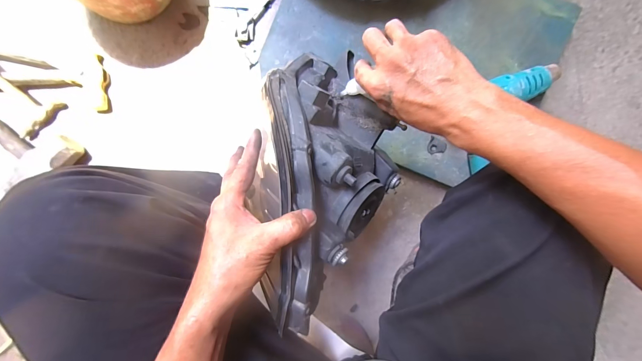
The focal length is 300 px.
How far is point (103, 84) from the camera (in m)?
0.630
